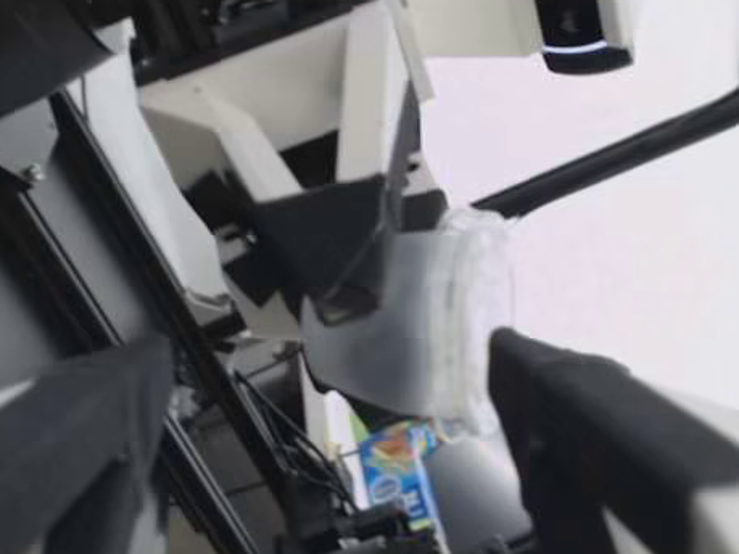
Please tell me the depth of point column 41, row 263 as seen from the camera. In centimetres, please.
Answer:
56.4 cm
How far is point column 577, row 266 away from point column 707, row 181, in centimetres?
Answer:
23.0 cm
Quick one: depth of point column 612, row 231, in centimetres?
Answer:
156.2 cm
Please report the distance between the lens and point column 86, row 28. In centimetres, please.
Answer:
51.1 cm
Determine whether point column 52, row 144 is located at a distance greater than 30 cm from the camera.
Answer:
Yes
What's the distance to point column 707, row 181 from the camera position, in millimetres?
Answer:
1505 mm
